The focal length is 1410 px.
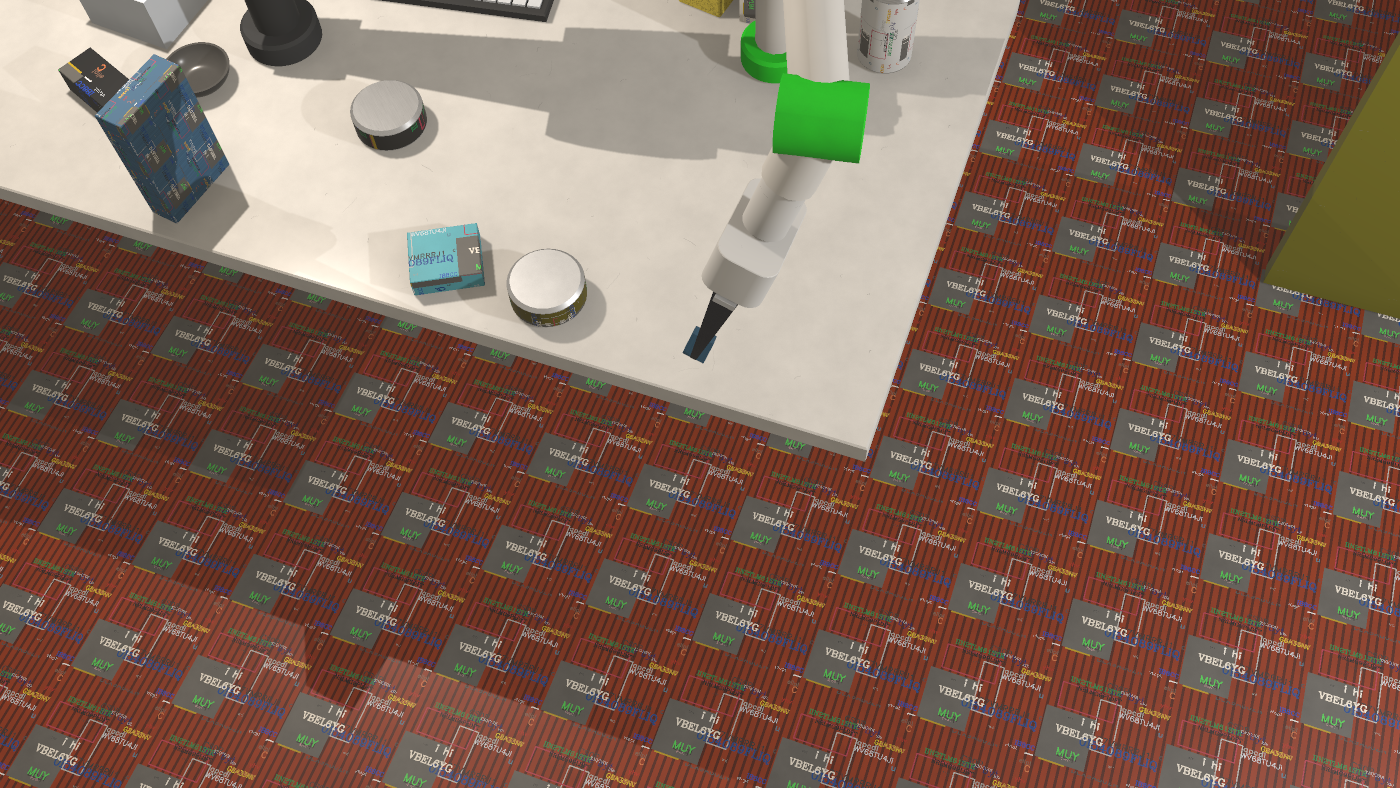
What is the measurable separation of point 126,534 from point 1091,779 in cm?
142.6

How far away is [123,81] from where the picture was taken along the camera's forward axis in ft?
5.485

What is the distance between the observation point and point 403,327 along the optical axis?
2260 millimetres

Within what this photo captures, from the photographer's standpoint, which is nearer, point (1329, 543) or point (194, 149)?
point (194, 149)

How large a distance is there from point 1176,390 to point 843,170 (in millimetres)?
825

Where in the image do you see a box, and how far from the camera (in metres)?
(445,259), 1.546 metres

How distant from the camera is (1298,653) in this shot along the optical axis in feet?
6.417

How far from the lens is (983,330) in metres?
2.228

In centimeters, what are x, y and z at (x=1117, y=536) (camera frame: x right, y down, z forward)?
(60.8, 20.8, 204.9)

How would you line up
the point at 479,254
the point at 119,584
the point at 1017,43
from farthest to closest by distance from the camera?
the point at 1017,43, the point at 119,584, the point at 479,254

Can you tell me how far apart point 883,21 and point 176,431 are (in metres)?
1.263

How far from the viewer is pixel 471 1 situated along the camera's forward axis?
5.749ft

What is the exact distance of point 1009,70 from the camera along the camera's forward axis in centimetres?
249.2

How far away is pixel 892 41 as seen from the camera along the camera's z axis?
5.388 feet

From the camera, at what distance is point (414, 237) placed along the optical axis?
1561 millimetres

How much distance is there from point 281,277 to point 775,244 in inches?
25.78

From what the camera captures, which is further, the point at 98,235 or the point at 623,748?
the point at 98,235

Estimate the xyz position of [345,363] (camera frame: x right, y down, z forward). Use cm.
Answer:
(-56.2, -4.8, 223.0)
